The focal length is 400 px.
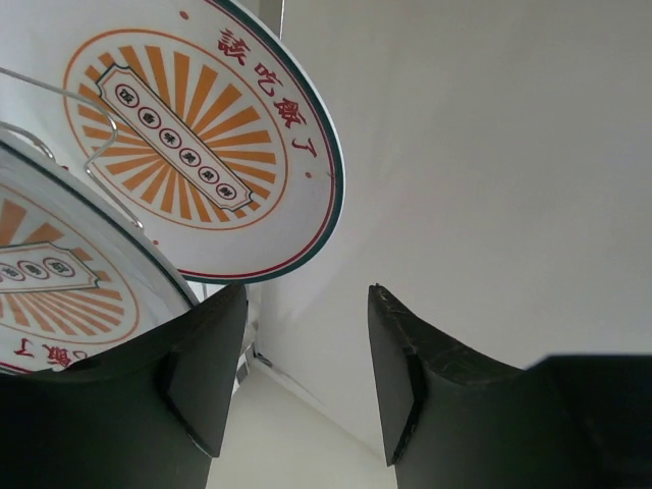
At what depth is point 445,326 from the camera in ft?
1.436

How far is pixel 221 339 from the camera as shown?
11.6cm

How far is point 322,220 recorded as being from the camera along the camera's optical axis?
0.681 ft

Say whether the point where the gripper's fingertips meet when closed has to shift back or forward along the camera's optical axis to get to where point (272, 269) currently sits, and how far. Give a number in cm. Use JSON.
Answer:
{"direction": "forward", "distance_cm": 9.0}

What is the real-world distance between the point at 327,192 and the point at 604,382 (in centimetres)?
16.9

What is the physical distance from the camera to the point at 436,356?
8.1 centimetres

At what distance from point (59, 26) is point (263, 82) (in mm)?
92

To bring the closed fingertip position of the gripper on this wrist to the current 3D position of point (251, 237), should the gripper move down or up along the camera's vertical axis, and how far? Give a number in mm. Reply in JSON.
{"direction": "up", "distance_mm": 23}

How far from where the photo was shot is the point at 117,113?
0.651ft

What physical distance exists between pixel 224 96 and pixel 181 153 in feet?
0.148

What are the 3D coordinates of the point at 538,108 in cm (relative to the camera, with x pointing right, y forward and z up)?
(13.0, 23.4, 8.3)

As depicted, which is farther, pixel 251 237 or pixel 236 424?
pixel 236 424

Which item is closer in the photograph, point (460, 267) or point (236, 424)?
point (460, 267)

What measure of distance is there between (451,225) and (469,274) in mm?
56

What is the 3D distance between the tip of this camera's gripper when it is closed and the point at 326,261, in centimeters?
34.3

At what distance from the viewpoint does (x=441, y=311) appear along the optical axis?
1.390 feet

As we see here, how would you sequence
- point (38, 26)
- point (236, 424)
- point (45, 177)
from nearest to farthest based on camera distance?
point (45, 177)
point (38, 26)
point (236, 424)

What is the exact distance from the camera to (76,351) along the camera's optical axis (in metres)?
0.192

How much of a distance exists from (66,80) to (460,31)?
0.212 metres

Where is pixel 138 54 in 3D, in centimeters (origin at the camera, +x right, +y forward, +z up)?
(-7.9, 17.4, 8.5)

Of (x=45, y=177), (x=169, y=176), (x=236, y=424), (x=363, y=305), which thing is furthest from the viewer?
(x=236, y=424)

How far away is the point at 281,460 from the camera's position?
3.070ft

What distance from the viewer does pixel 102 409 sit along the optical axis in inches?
2.14

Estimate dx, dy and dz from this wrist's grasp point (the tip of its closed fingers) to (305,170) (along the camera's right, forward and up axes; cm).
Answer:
(-0.1, 4.4, 5.4)

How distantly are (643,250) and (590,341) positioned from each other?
11.0 centimetres

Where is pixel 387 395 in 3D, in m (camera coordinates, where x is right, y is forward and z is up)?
(0.018, 0.102, -0.038)

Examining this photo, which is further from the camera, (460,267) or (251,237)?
(460,267)
